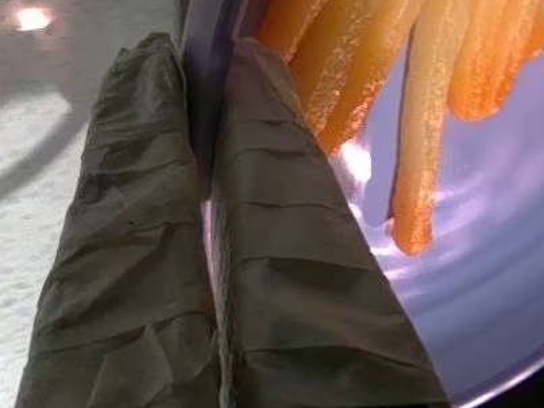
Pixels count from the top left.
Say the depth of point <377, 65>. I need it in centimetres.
15.8cm
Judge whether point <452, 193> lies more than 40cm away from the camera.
no
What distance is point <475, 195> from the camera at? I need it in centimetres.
21.7cm
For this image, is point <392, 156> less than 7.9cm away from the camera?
no
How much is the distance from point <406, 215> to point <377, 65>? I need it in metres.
0.050m
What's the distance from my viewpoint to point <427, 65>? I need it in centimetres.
17.2cm
